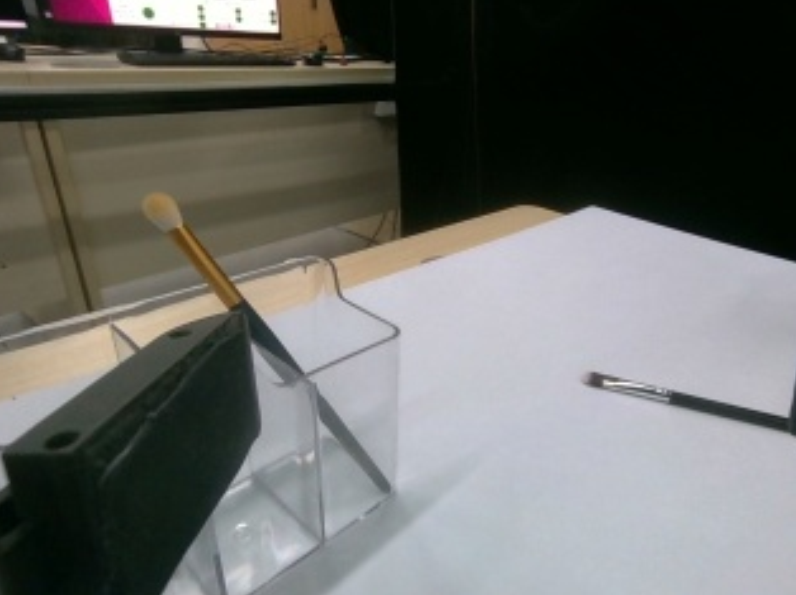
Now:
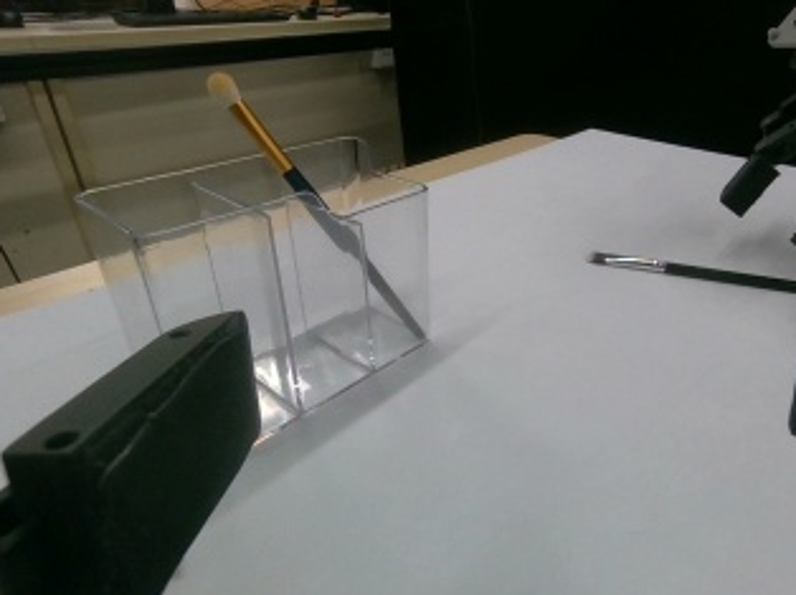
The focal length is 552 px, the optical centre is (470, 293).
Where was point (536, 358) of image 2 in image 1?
[519, 525]
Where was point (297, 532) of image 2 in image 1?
out of view
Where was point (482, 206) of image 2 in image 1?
[472, 300]
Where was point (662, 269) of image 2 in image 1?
[667, 399]
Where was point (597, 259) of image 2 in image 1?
[594, 381]
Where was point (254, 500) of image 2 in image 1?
out of view
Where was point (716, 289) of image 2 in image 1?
[726, 430]
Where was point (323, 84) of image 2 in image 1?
[324, 130]
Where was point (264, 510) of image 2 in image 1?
out of view
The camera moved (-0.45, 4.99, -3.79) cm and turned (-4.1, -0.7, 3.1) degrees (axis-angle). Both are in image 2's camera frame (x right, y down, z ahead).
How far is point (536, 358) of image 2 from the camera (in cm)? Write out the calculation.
Same point in image 1: (519, 525)
Lens distortion: small
Corrected for the turn = (519, 525) rotated by (4.1, 0.7, -3.1) degrees = (536, 477)
Parallax in y = 477 − 358 = 119 px
Pixels from centre = 477 − 293 = 184 px
Depth = (focal length × move down − pixels from centre × move ahead) / parallax = (552 × 4.99 − 184 × (-3.79)) / 119 = (2754.48 − (-697.36)) / 119 = 3451.84 / 119 = 29.0 cm
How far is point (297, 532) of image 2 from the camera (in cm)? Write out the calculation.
Same point in image 1: out of view, so can't triangulate
Depth ≈ 19.2 cm
